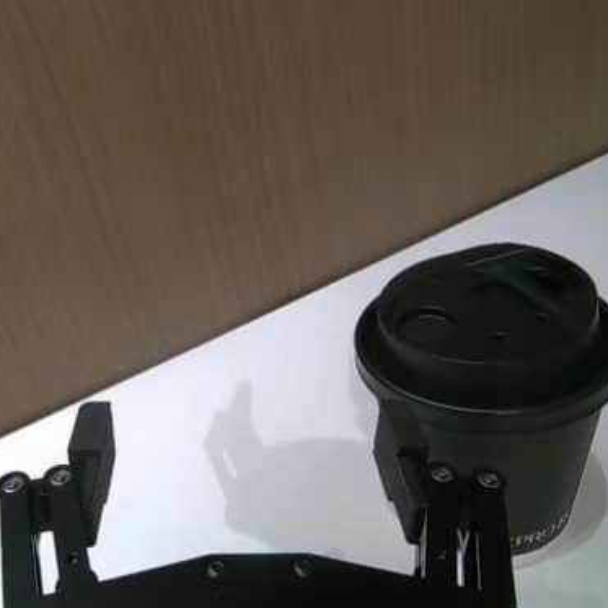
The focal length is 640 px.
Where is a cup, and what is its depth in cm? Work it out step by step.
Position in the image: (496, 339)
Edge pixels: (419, 264), (587, 456)
Size in pixels = √((587 - 419)² + (456 - 264)²) = 255 px
Actual size ≈ 8.7 cm
Distance = focal length × actual size / size in pixels = 640 × 8.7 / 255 = 21.8 cm
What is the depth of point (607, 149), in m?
0.56
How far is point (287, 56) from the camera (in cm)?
38.2
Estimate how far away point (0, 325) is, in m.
0.36
